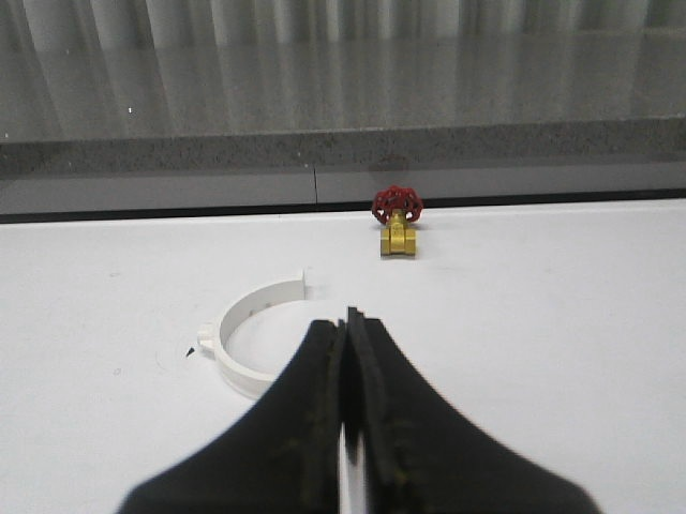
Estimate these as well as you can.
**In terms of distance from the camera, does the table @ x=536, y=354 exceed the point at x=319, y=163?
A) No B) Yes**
A

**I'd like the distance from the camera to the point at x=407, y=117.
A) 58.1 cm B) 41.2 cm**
A

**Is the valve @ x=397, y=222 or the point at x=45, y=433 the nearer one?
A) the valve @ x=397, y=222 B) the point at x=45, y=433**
B

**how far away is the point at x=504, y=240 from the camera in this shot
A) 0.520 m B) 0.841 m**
A

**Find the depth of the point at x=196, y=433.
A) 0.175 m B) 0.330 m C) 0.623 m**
B

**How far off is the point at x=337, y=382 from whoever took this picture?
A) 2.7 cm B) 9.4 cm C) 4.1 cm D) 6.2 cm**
B

